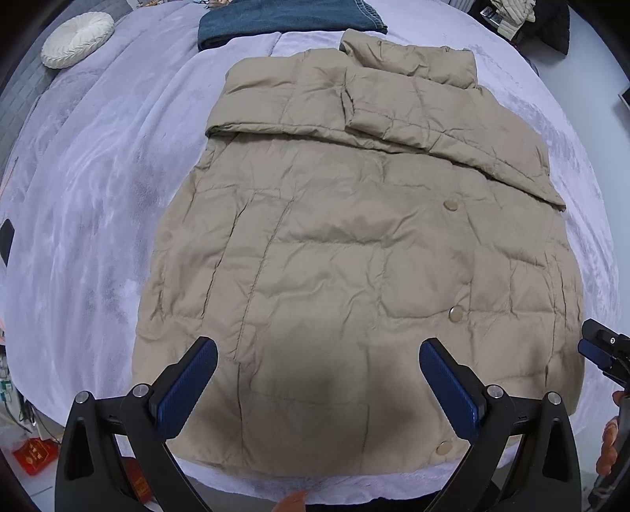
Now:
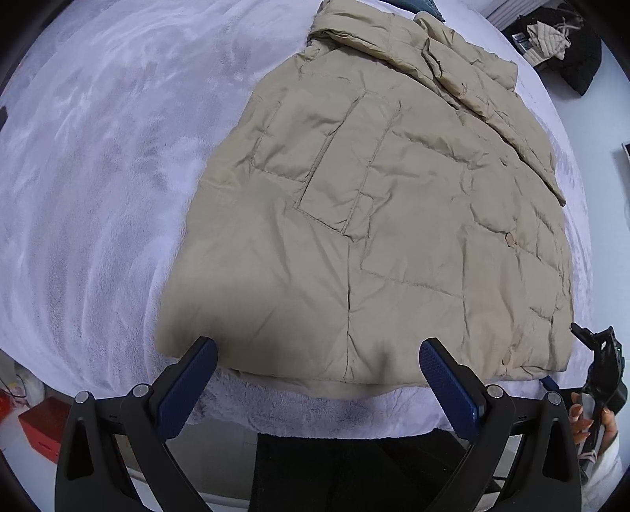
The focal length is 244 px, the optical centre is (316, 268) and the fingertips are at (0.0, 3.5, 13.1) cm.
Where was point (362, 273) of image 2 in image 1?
[250, 392]
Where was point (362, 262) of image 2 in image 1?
[250, 383]
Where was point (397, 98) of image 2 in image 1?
[291, 184]
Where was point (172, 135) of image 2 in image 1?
[122, 277]
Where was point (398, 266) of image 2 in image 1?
[282, 386]
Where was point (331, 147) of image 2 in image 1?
[216, 282]
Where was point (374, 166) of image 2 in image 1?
[258, 289]
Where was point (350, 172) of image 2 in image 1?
[234, 304]
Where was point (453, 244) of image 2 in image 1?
[351, 354]
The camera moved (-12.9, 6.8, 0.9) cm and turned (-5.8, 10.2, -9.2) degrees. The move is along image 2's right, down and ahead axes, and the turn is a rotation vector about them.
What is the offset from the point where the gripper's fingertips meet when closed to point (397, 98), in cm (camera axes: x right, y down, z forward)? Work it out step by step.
In image 1: (291, 184)
Lens distortion: too large to triangulate
Depth ≈ 19.3 cm
Right of the camera ≈ 8.2 cm
Down from the camera ≈ -17.2 cm
From the fingertips = (right, down, depth) − fingertips = (8.2, -17.2, 19.3) − (0.0, 3.5, 13.1) = (8.2, -20.7, 6.2) cm
Between the fingers? no
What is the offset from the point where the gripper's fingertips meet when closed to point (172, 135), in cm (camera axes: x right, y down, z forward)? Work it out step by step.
In image 1: (122, 277)
Lens distortion: too large to triangulate
Depth ≈ 15.7 cm
Right of the camera ≈ -12.2 cm
Down from the camera ≈ -11.2 cm
From the fingertips = (right, down, depth) − fingertips = (-12.2, -11.2, 15.7) − (0.0, 3.5, 13.1) = (-12.2, -14.7, 2.6) cm
Between the fingers? no
